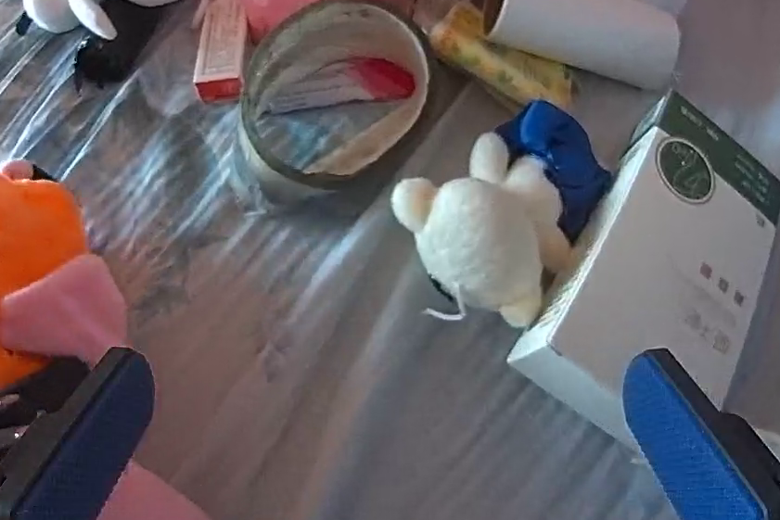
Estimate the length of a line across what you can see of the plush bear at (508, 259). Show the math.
Physical span: about 5.5 cm
Opposite edges: (462, 178), (538, 312)
Span in pixels = sqrt((538 - 462)^2 + (312 - 178)^2) = 154 px
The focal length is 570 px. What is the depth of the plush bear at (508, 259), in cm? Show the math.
Distance from the camera = focal length * physical span / span in pixels = 570 * 5.5 / 154 = 20.4 cm
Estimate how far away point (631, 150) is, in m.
0.241
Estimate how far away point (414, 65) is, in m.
0.267
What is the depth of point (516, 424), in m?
0.199
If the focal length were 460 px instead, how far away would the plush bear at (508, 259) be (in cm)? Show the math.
Distance from the camera = focal length * physical span / span in pixels = 460 * 5.5 / 154 = 16.4 cm
